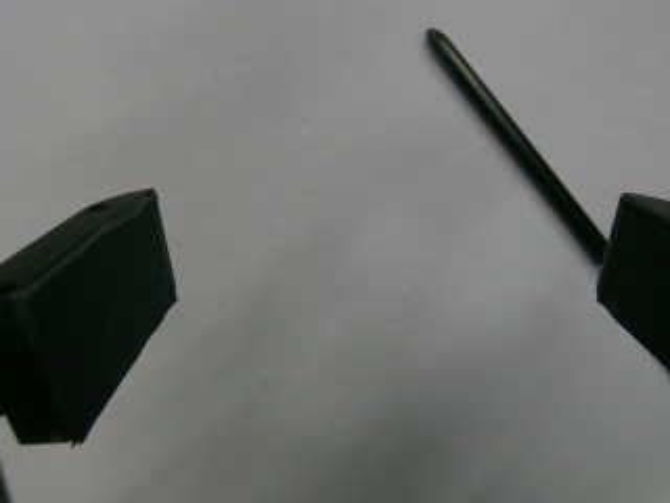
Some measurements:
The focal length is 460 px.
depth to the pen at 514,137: 15.8 cm
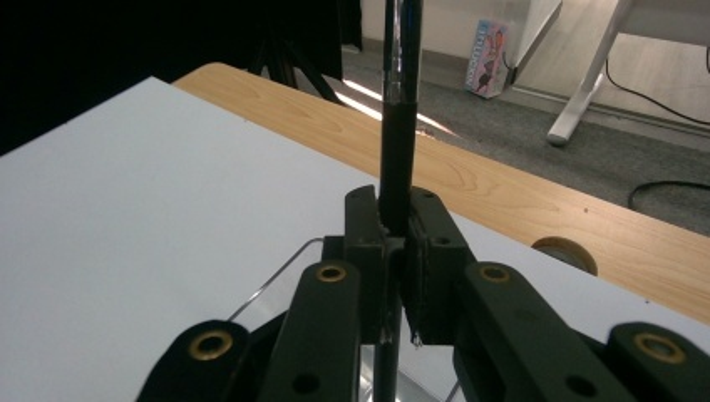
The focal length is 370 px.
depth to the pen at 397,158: 8.7 cm
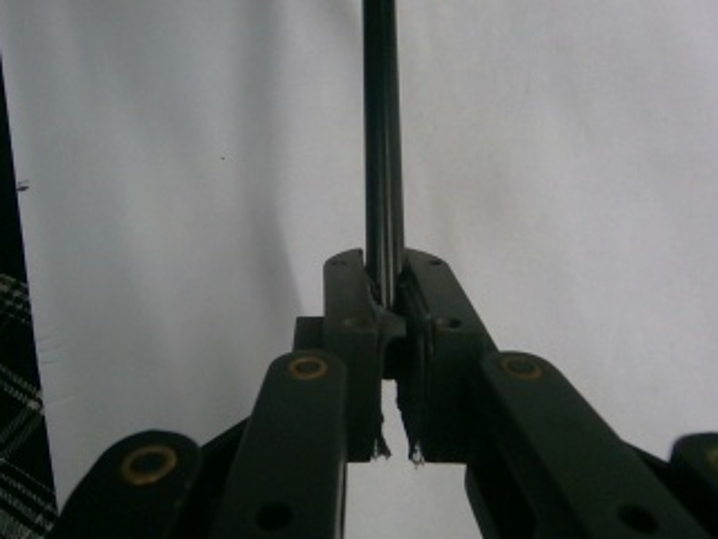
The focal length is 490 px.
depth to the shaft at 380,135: 9.5 cm
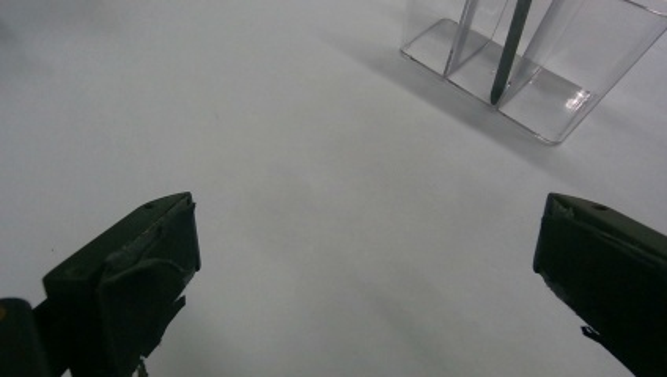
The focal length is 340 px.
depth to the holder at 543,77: 23.2 cm
